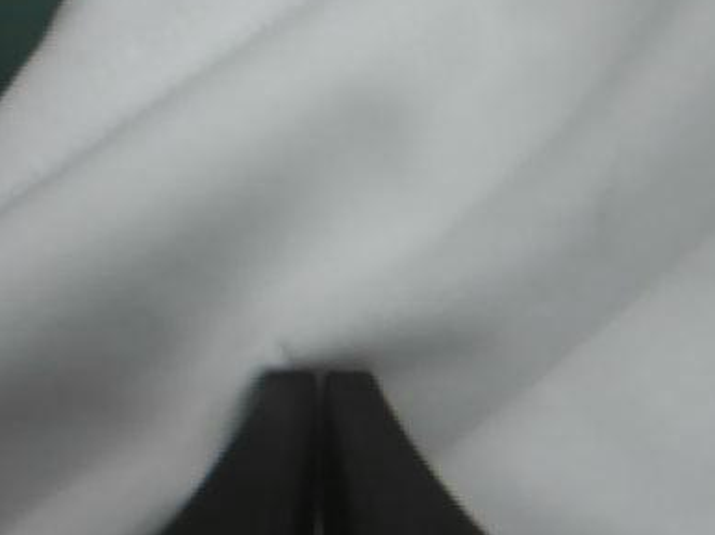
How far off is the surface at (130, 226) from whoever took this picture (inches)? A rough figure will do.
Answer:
The surface at (130, 226) sits about 4 inches away.
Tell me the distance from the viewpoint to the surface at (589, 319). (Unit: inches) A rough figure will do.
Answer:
I'd estimate 6 inches.
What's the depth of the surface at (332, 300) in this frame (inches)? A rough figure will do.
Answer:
It's 5 inches away.
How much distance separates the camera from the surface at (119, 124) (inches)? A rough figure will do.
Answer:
The depth is 5 inches.
